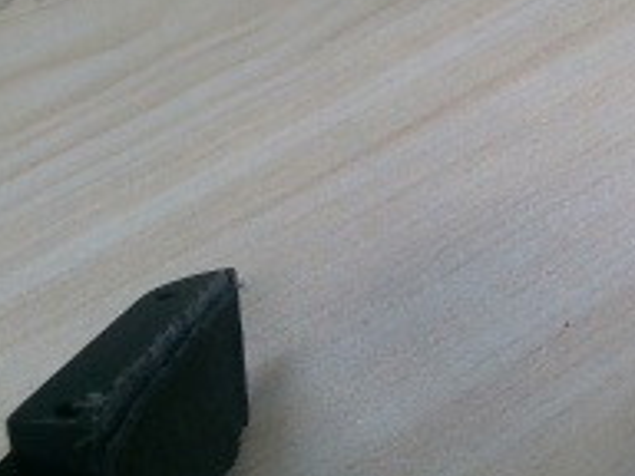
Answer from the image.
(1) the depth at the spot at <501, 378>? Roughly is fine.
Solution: Approx. 10 centimetres
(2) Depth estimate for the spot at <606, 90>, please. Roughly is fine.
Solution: Approx. 13 centimetres
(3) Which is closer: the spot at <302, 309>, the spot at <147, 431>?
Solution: The spot at <147, 431>
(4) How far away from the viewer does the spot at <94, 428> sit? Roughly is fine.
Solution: Approx. 6 centimetres
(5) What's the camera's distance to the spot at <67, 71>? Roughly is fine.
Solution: Approx. 15 centimetres
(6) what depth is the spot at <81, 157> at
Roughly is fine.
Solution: Approx. 14 centimetres
